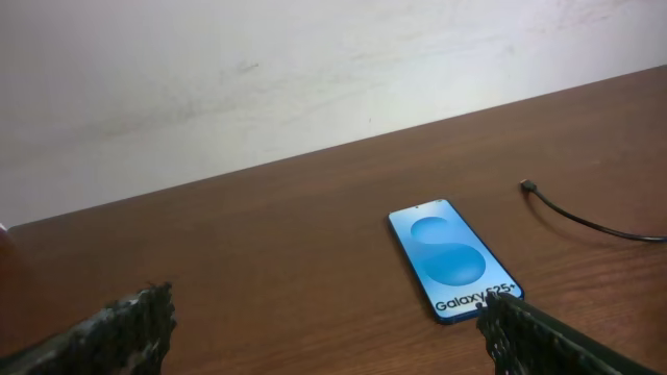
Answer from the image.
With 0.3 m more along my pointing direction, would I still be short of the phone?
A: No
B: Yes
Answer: A
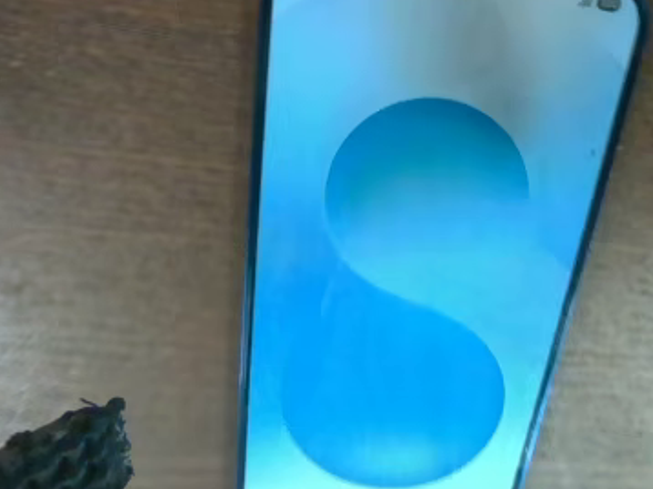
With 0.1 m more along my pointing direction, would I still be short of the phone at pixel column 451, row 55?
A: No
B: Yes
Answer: A
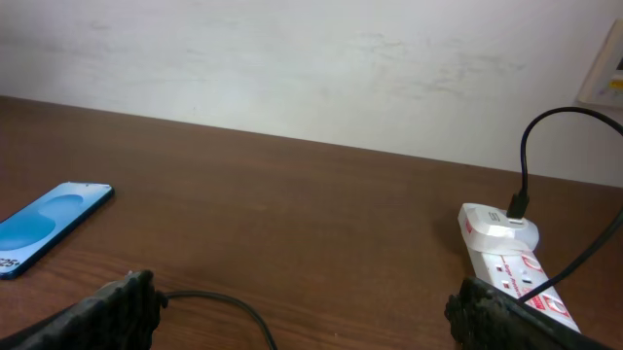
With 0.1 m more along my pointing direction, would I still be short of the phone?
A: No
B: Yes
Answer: B
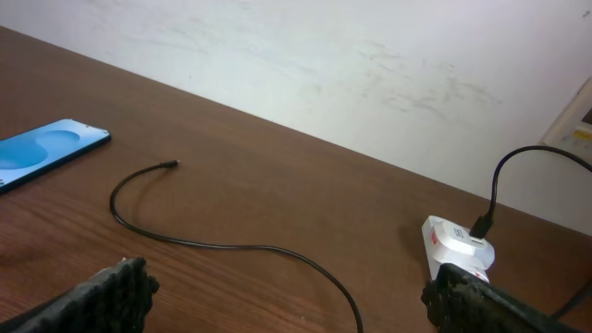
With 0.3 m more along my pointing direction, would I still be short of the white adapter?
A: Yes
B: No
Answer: B
